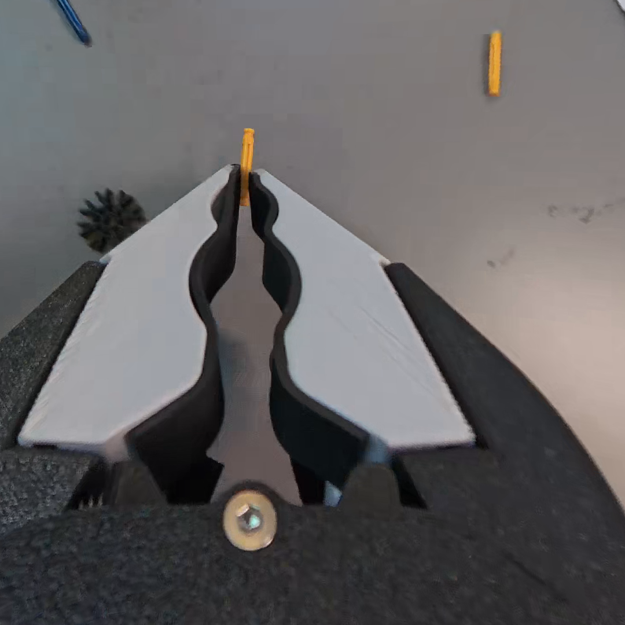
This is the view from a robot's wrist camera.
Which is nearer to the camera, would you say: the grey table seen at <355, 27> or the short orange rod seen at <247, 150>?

The short orange rod.

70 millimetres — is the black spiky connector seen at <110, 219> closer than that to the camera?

No.

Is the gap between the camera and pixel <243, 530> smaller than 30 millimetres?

No.

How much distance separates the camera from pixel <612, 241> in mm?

Roughly 192 millimetres.

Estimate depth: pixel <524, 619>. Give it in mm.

Roughly 55 millimetres.

